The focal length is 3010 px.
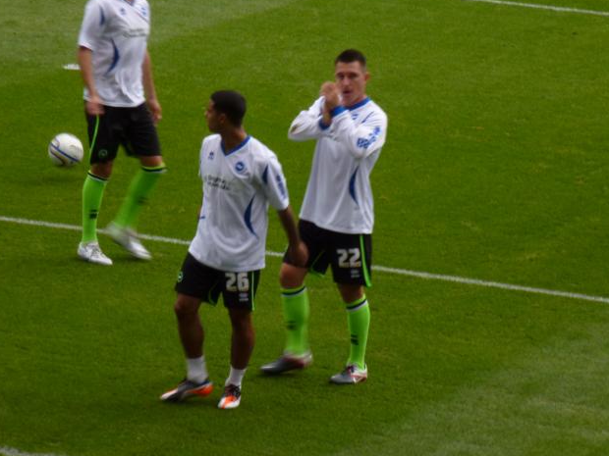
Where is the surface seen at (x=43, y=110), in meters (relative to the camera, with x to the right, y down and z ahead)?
(-2.94, -1.33, 33.88)

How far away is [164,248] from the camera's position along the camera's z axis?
86.3ft

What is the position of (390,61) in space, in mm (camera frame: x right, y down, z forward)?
(1083, -2105, 37954)

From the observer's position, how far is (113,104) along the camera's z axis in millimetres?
25236

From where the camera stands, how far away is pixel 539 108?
3460 cm

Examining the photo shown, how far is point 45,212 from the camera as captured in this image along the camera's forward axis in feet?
91.8

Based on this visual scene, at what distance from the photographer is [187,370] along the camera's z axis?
65.5 ft

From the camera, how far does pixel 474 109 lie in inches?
1357

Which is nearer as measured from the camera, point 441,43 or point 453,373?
point 453,373

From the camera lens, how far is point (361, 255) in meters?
20.3

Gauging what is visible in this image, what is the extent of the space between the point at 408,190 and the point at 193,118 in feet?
16.2

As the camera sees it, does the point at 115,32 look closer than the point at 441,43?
Yes

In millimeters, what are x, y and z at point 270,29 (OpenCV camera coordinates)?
(-451, -2643, 40095)

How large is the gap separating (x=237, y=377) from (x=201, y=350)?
0.96 ft

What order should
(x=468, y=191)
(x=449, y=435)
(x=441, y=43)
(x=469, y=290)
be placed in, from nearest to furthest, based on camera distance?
(x=449, y=435), (x=469, y=290), (x=468, y=191), (x=441, y=43)

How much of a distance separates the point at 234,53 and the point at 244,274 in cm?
1934

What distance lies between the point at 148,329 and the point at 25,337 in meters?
1.04

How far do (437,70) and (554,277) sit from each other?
12300 mm

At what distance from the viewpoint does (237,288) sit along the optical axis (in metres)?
19.0

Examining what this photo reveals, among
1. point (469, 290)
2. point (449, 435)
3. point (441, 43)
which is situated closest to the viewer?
point (449, 435)

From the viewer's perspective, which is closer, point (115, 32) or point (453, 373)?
point (453, 373)

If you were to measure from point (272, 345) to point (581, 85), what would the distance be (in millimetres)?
14972

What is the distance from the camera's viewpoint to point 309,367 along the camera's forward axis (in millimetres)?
21141
